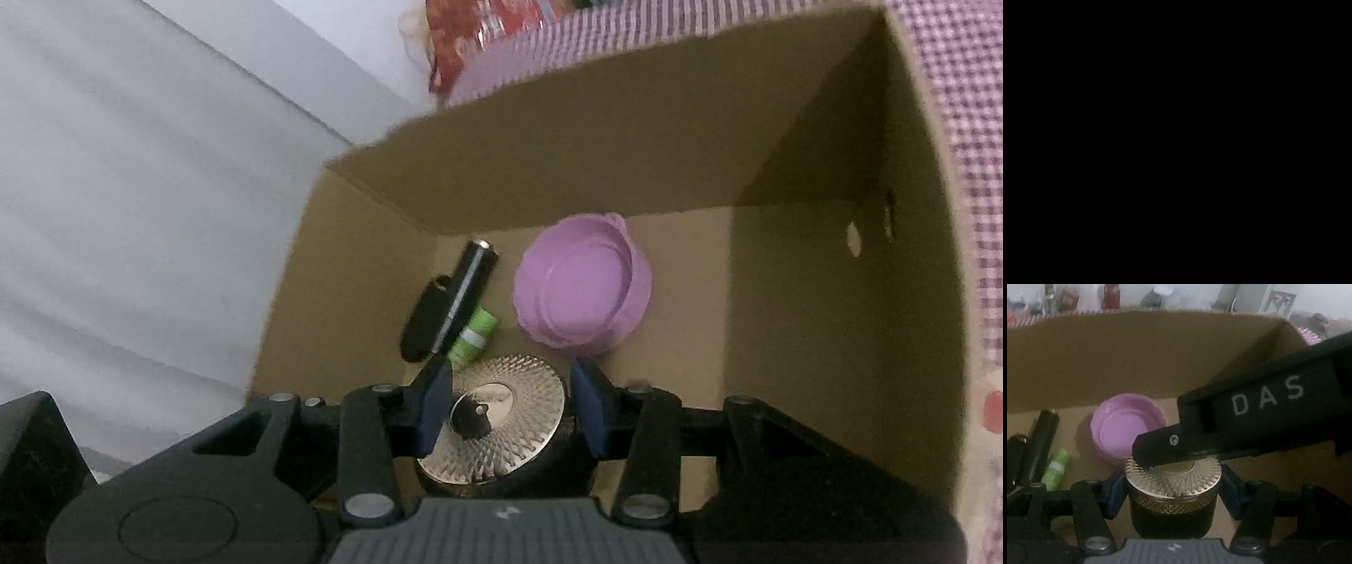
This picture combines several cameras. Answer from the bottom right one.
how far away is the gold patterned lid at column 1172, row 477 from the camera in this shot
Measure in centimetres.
12.2 centimetres
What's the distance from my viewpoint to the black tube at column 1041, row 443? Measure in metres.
0.209 metres
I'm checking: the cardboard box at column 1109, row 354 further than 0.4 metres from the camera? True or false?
False
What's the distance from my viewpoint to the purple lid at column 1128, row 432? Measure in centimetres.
23.6 centimetres
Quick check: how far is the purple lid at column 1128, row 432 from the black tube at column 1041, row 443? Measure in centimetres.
8.4 centimetres
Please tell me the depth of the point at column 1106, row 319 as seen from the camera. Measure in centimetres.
18.1 centimetres
